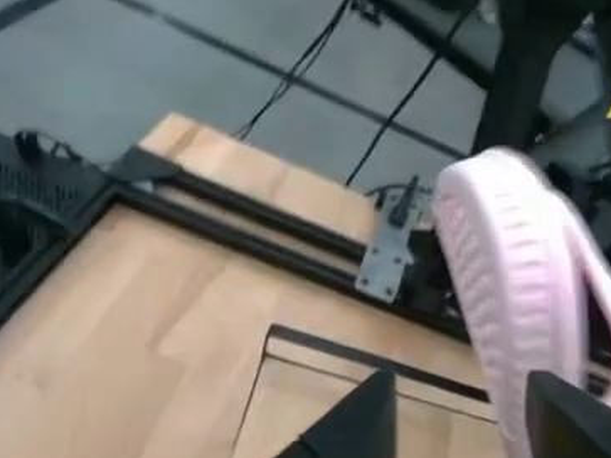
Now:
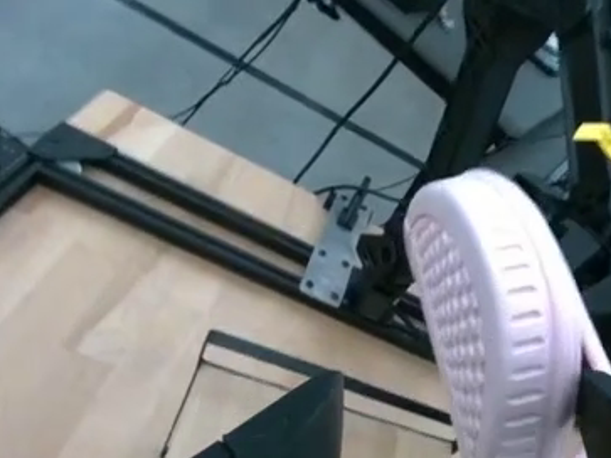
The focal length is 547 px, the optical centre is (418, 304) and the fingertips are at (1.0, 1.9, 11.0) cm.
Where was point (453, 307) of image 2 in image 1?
[479, 287]
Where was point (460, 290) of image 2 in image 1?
[482, 270]
